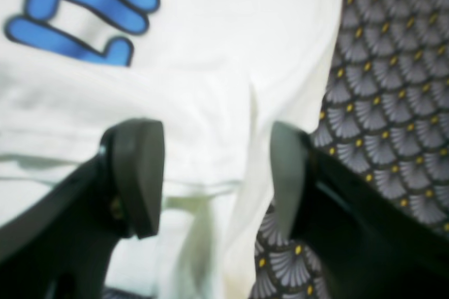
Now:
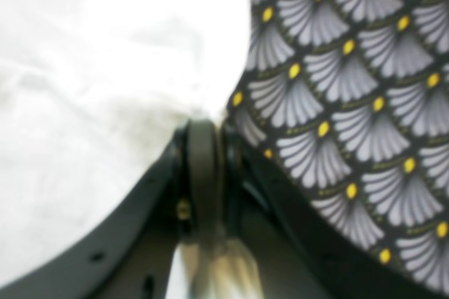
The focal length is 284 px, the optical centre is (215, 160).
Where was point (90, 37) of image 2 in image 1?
[178, 78]
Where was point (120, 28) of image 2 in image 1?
[198, 76]
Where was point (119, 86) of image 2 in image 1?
[194, 114]
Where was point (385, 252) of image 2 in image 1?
hidden
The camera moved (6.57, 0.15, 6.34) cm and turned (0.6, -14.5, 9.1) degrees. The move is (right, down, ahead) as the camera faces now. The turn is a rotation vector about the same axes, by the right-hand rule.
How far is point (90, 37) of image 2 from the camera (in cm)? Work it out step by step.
Same point in image 1: (178, 78)
Lens distortion: small
Corrected for the turn = (178, 78) rotated by (-0.6, 14.5, -9.1) degrees = (238, 83)
Parallax in x = 238 - 90 = 148 px
Pixels from centre = 238 - 215 = 23 px
Depth = (focal length * move right - pixels from centre * move ahead) / parallax = (284 * 6.57 - 23 * 6.34) / 148 = (1865.88 - 145.82) / 148 = 1720.06 / 148 = 11.6 cm
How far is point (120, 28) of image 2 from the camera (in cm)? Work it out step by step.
Same point in image 1: (198, 76)
Lens distortion: small
Corrected for the turn = (198, 76) rotated by (-0.6, 14.5, -9.1) degrees = (257, 76)
Parallax in x = 257 - 120 = 137 px
Pixels from centre = 257 - 215 = 42 px
Depth = (focal length * move right - pixels from centre * move ahead) / parallax = (284 * 6.57 - 42 * 6.34) / 137 = (1865.88 - 266.28) / 137 = 1599.6 / 137 = 11.7 cm
